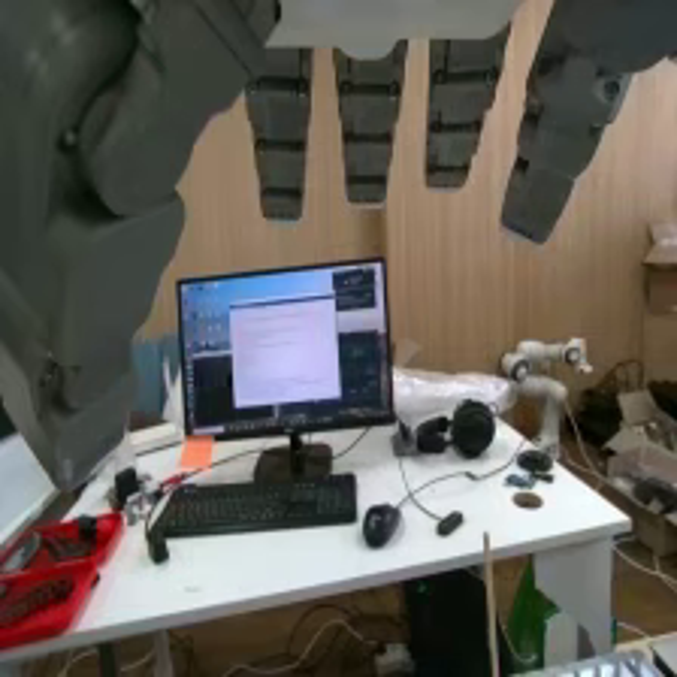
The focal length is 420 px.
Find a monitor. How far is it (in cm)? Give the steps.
Location: (285, 352)
Endpoints: (182, 377), (390, 364)
Span in pixels = √((390 - 182)² + (377 - 364)²) = 208 px
Physical span ≈ 53.4 cm
Depth = focal length × physical span / span in pixels = 420 × 53.4 / 208 = 107.8 cm
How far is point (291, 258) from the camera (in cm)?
273.2
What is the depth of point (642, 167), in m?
2.806
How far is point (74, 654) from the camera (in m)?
1.592
